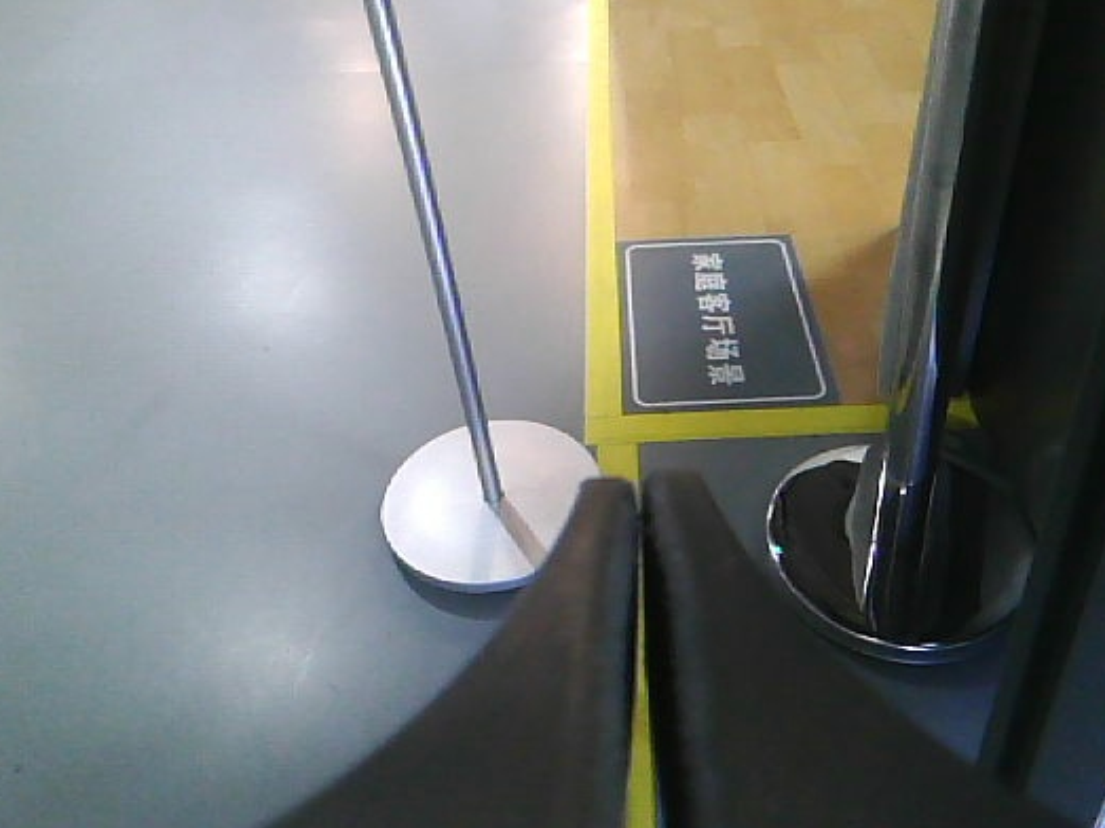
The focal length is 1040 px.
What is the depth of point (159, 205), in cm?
200.7
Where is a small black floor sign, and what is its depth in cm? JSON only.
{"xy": [719, 322], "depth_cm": 164.0}
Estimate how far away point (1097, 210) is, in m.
1.023
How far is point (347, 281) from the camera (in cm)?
177.0
